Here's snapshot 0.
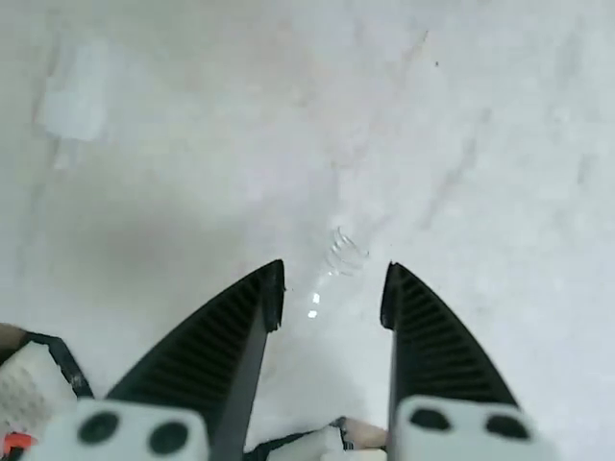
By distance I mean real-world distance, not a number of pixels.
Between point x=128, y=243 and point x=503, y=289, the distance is 18.3 centimetres.
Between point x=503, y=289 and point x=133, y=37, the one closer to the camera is point x=133, y=37.
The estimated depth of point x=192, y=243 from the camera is 20.5 centimetres.
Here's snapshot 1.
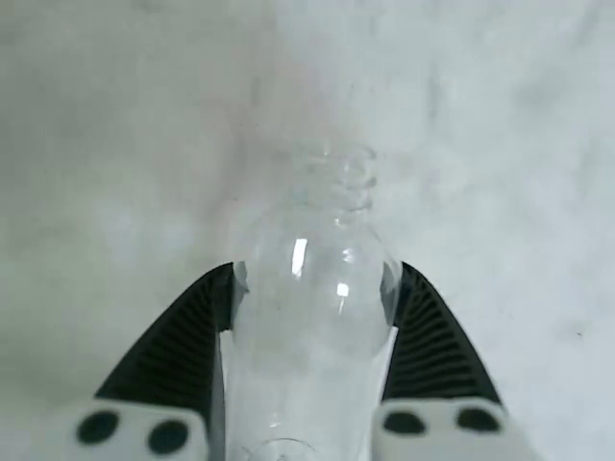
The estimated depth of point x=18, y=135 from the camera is 13.4 centimetres.
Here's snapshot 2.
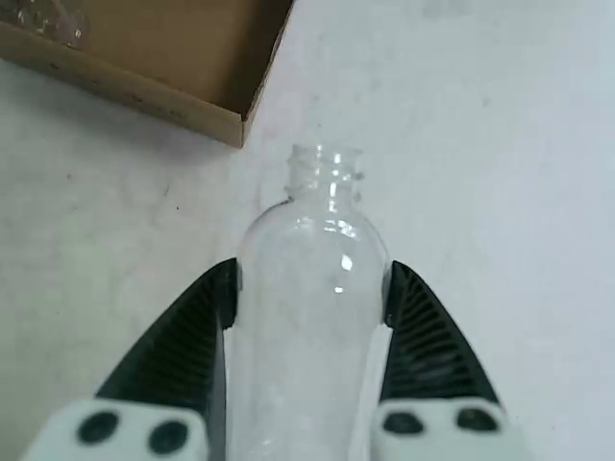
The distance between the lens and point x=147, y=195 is 26.3 centimetres.
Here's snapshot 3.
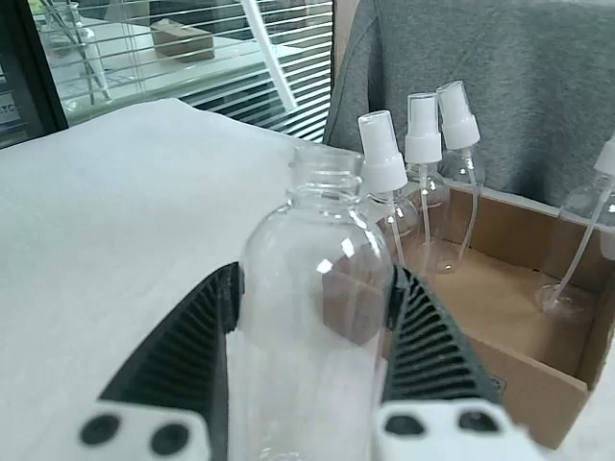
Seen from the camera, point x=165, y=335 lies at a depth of 9.9 centimetres.
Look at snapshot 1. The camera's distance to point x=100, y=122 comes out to 13.1 centimetres.
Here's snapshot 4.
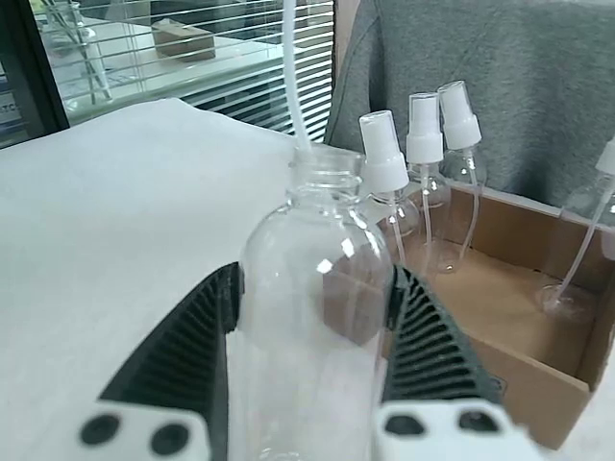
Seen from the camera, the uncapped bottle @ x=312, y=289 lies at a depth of 12.3 centimetres.
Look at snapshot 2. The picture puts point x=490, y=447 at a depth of 7.1 centimetres.
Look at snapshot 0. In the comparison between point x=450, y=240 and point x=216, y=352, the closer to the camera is point x=216, y=352.
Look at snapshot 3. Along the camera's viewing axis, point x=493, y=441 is 7.2 centimetres out.
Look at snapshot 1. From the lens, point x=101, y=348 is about 16.8 centimetres away.
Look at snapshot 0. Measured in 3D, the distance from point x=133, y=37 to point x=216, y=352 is 13.5 centimetres.
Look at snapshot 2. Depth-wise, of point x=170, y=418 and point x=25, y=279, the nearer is point x=170, y=418.
